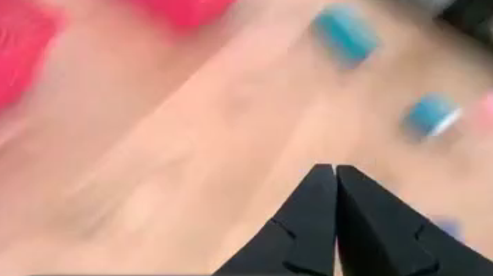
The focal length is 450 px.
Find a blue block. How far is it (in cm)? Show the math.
Position in the image: (340, 28)
Edges: (324, 10), (368, 54)
Apparent span = √((368 - 324)² + (54 - 10)²) = 62 px
Real span ≈ 6.7 cm
Depth = focal length · real span / apparent span = 450 · 6.7 / 62 = 48.6 cm
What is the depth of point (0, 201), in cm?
23.9
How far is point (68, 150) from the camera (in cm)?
27.3
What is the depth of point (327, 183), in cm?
9.4
